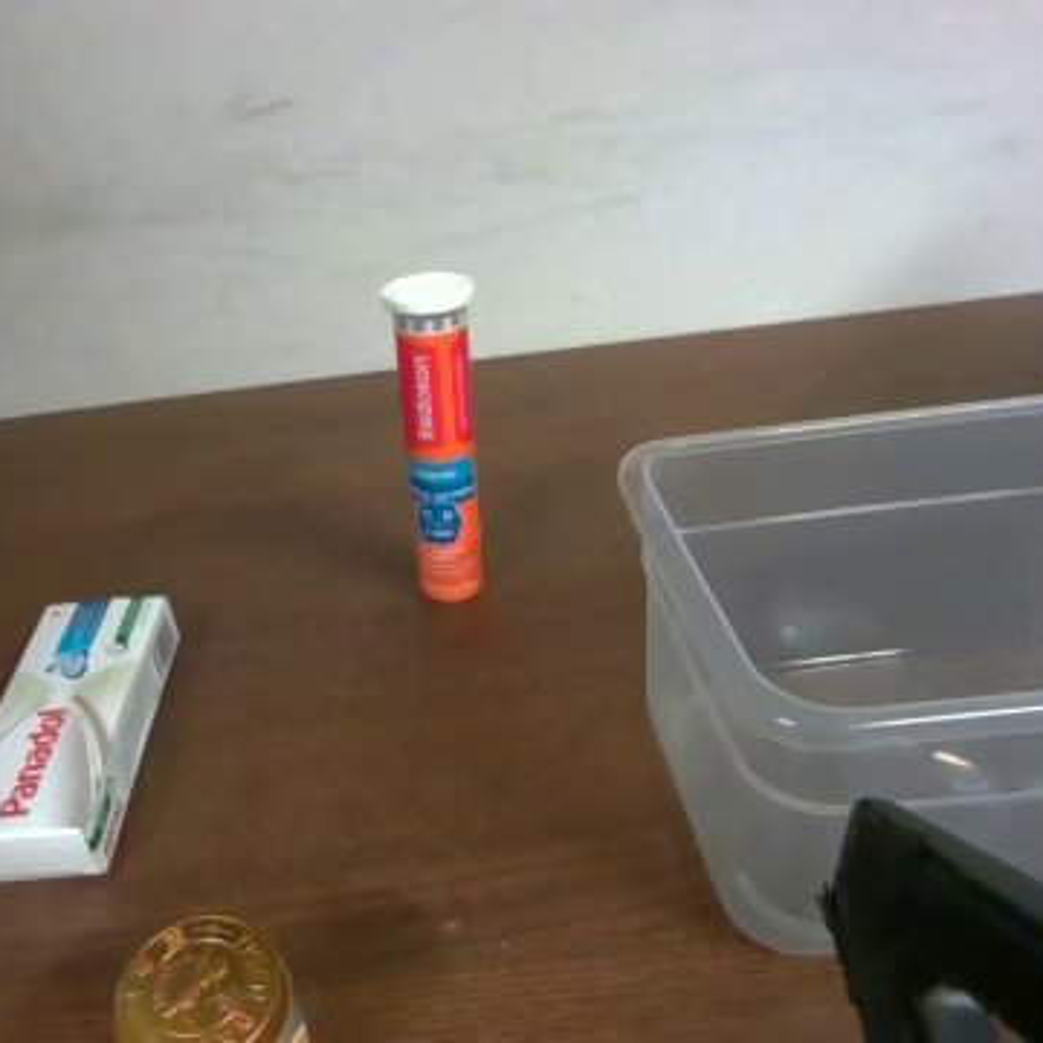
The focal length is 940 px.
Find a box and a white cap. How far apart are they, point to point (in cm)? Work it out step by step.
Box: pixel (27, 827), depth ≈ 29.1 cm
White cap: pixel (433, 291), depth ≈ 34.2 cm
Offset in the image plane ≈ 22.0 cm
Depth offset = 34.2 − 29.1 = 5.1 cm
Total distance = √(offset in the image plane² + depth offset²) = √(22.0² + 5.1²) = 22.6 cm
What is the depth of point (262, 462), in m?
0.534
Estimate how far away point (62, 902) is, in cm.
29.5
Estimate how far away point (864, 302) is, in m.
0.620
